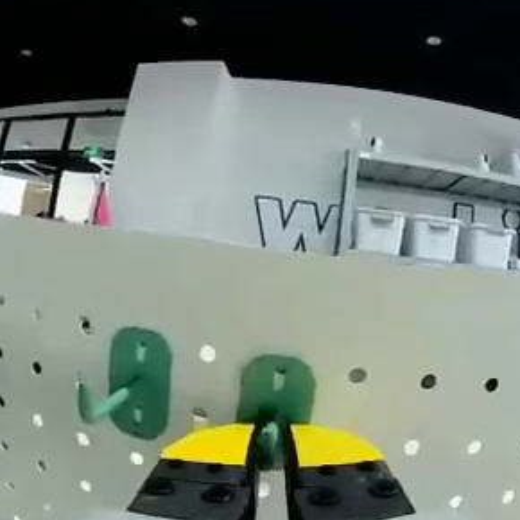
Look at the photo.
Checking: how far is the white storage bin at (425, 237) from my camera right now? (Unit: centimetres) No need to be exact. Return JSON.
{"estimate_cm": 197}

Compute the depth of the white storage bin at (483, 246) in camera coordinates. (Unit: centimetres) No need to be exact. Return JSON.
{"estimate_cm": 196}

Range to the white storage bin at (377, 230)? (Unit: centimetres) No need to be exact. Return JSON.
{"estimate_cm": 197}

